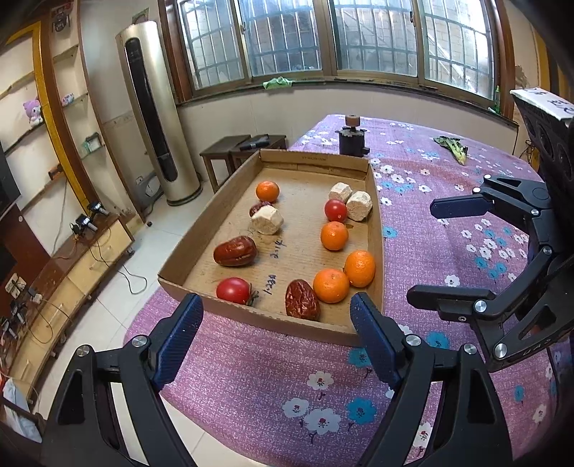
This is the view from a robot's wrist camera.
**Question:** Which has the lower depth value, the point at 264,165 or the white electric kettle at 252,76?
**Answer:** Not in frame

**Question:** which is deeper the point at 389,351 or the point at 265,79
**Answer:** point at 265,79

**Question:** How much more remote from the camera is the point at 250,375 than the point at 309,402? Give it in cm.
**Answer:** 2.3

**Question:** From this vantage point, how far off is the shallow cardboard tray at 375,201? Give it in cm.
**Answer:** 26.6

